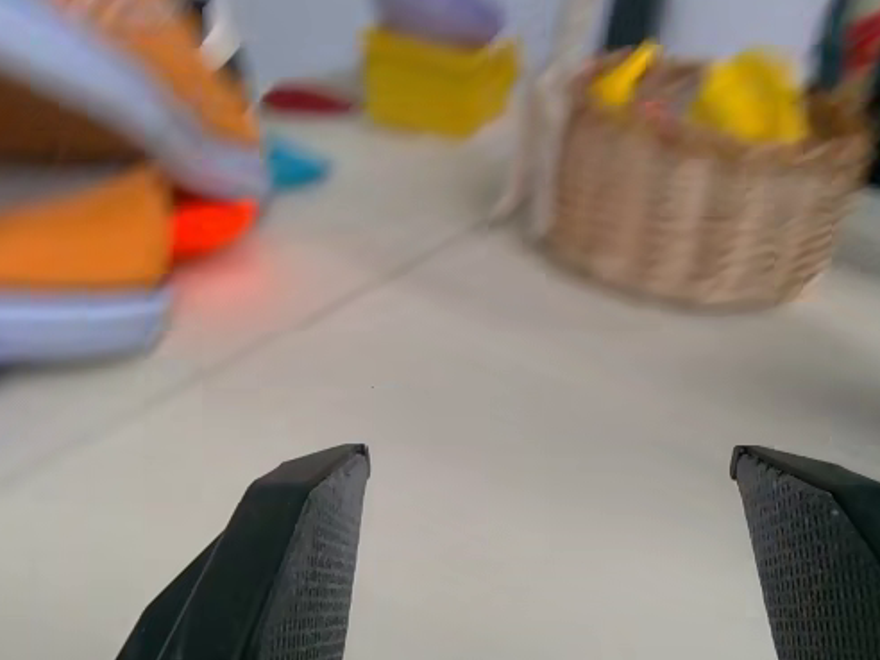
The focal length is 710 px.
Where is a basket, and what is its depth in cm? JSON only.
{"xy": [703, 204], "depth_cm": 38.1}
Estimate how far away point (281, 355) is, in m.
0.34
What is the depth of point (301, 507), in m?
0.07
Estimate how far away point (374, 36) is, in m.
0.63
